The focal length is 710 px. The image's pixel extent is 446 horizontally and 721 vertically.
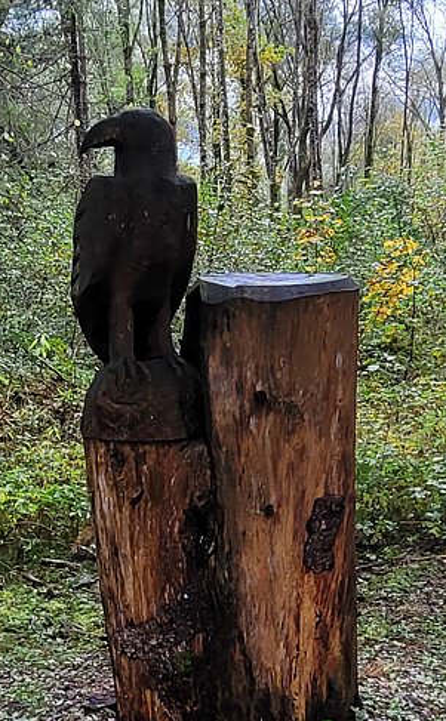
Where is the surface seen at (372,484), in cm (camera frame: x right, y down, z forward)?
(72, 60, 342)

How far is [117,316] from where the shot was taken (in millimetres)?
1731

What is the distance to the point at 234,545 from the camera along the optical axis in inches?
65.8

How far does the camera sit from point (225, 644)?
1.70 metres

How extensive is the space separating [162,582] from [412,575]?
1545 mm

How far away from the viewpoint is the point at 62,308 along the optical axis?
5.21 metres

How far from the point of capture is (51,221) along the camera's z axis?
5.36 meters

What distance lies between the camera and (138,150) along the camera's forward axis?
1.71 meters

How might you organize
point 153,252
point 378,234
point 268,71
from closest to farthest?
point 153,252, point 378,234, point 268,71

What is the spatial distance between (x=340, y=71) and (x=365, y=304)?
1174cm

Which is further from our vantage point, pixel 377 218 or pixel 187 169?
pixel 187 169

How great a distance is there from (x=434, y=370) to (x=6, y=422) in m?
2.91

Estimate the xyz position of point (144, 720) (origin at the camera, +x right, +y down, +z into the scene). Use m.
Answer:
(-0.20, 0.92, 1.80)

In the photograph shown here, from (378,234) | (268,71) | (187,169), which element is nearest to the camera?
(378,234)

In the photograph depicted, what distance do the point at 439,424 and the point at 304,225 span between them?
111 inches

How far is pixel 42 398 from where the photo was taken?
4.79m

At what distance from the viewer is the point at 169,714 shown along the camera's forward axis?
5.83 ft

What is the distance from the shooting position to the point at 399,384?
503 centimetres

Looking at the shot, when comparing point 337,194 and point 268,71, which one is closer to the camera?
point 337,194

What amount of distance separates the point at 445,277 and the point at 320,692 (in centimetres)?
446

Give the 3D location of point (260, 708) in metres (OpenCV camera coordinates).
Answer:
(0.09, 0.83, 1.68)

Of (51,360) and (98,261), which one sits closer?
(98,261)

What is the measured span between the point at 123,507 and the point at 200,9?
9088mm
